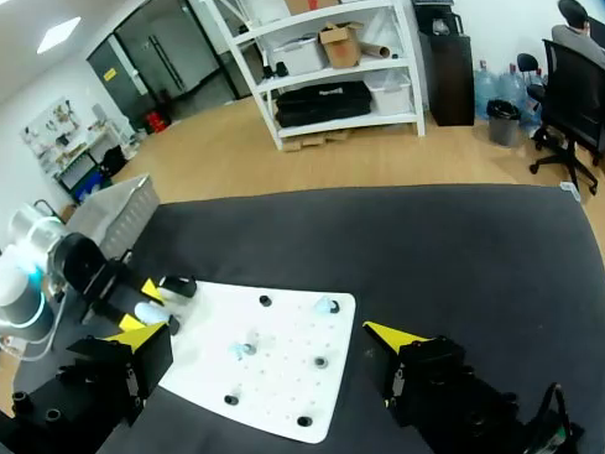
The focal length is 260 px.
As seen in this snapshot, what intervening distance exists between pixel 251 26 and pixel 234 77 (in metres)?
2.001

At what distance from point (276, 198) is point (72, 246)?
0.322 meters

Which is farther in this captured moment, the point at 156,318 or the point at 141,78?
the point at 141,78

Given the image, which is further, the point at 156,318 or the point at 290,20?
the point at 290,20

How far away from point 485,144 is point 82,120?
5046mm

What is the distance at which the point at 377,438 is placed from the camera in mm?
168

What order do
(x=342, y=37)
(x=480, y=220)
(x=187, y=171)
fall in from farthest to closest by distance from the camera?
(x=187, y=171) > (x=342, y=37) > (x=480, y=220)

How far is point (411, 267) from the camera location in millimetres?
279

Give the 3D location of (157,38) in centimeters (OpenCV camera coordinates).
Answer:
(-200.1, -279.5, 264.2)

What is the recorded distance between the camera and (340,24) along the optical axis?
137.1cm

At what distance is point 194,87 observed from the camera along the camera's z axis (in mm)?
3367

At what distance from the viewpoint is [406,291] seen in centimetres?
26.2

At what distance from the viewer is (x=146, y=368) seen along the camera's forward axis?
0.228 feet

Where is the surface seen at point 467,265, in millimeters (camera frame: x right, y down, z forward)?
(190, 41, 255)

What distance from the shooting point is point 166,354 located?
8.7 centimetres

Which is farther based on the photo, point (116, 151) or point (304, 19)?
point (116, 151)

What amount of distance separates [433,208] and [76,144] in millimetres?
4489

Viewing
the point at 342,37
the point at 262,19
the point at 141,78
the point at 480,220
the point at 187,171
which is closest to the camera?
the point at 480,220

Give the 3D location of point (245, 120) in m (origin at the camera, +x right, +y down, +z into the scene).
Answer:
(-0.640, -1.248, 2.831)

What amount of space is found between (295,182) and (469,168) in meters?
1.141

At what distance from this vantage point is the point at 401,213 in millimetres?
335

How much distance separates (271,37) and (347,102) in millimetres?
809

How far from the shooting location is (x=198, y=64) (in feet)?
10.083
